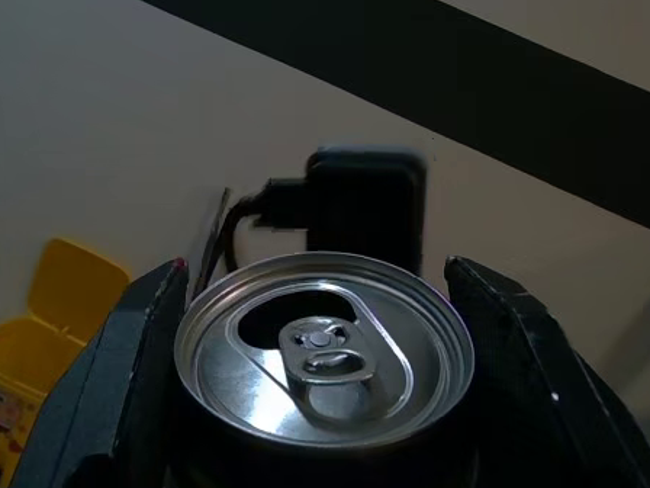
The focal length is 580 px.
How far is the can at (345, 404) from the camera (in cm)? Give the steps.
True span ~ 3.9 cm
Opposite edges: (179, 404), (463, 404)
Apparent span = 463 - 179 = 284 px
Distance from the camera = focal length * true span / apparent span = 580 * 3.9 / 284 = 8.0 cm
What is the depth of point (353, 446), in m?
0.072
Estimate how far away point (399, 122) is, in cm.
102.2
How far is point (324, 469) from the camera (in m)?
0.073
